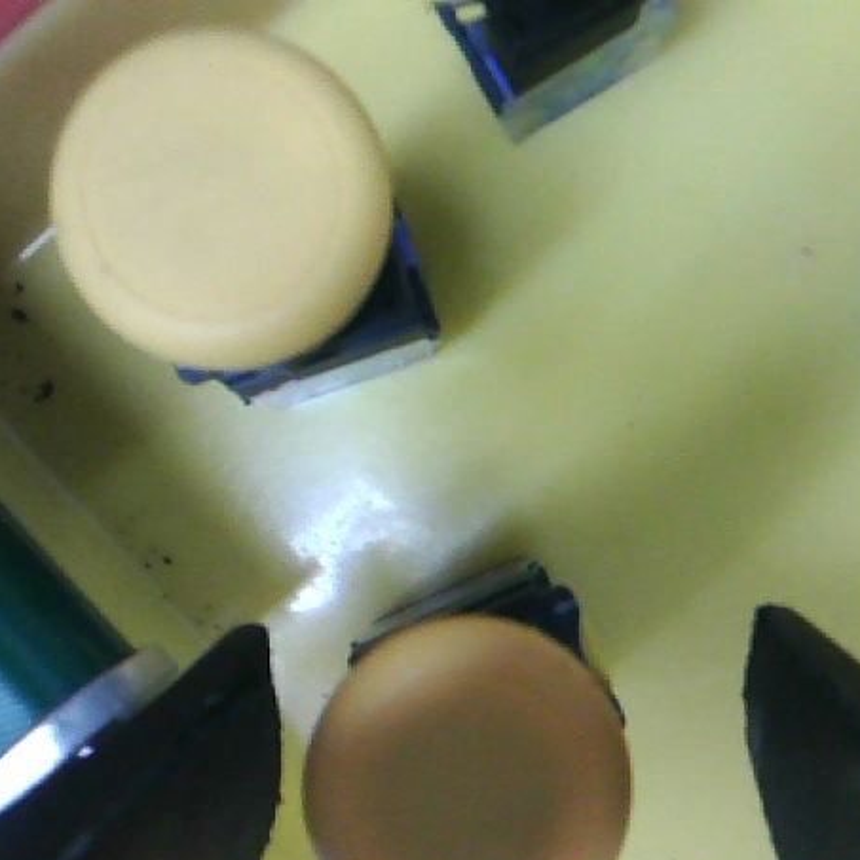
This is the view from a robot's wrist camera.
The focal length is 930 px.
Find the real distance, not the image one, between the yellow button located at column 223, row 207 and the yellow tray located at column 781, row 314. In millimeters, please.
116 millimeters.
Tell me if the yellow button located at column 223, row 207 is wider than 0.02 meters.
Yep.
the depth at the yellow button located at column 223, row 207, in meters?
0.106 meters.
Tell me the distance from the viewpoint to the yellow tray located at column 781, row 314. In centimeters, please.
18.5 centimeters.
